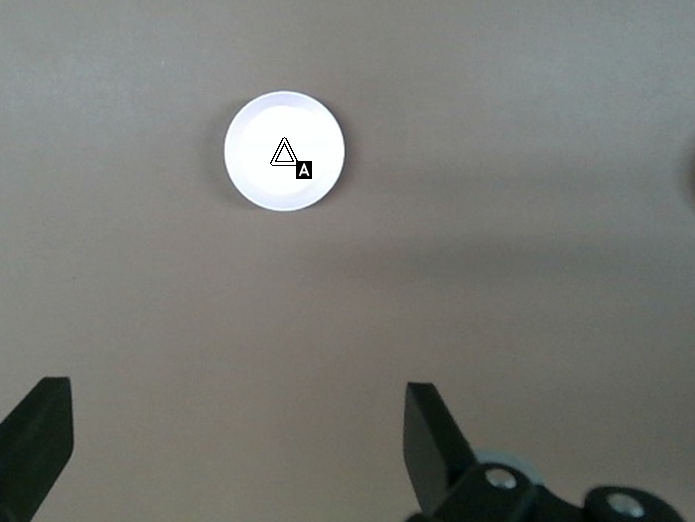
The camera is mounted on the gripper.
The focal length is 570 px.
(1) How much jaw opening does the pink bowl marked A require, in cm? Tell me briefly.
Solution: Probably around 12 cm.
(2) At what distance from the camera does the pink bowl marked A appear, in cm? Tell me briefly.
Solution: It's 60 cm away.
